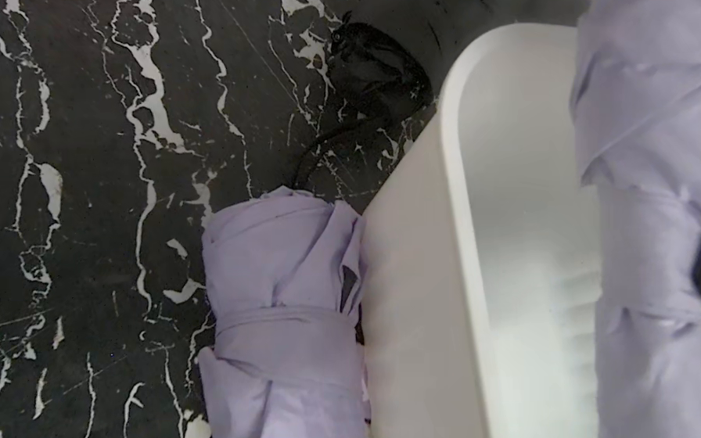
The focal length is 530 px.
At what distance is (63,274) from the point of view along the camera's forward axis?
0.790 ft

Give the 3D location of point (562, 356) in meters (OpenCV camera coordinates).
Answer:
(0.121, 0.072, 0.302)

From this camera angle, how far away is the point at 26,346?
0.751 ft

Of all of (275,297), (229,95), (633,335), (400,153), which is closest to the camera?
(633,335)

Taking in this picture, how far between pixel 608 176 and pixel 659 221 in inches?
0.65

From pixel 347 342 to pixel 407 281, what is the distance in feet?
0.15

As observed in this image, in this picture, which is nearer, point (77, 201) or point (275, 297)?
point (275, 297)

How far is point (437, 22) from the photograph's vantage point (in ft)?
0.92

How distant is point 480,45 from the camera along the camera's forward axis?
6.77 inches

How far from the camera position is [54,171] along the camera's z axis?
250 mm

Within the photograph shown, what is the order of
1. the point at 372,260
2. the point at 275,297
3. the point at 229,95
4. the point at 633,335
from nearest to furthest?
1. the point at 633,335
2. the point at 275,297
3. the point at 372,260
4. the point at 229,95

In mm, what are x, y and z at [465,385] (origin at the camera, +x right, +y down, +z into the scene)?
(33, 44, 152)

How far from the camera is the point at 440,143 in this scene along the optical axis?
161 mm

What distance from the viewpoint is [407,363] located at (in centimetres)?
20.1

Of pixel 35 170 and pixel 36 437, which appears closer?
pixel 36 437

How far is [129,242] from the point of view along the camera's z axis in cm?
25.3

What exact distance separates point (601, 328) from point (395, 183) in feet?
0.29

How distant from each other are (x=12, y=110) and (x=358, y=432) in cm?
21.3

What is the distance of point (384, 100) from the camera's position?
0.28 m

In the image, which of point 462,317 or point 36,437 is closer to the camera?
point 462,317

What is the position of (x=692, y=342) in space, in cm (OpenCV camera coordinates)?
(8.2, 2.7, 12.6)

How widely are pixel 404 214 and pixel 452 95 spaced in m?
0.05

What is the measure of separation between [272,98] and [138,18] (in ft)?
0.27
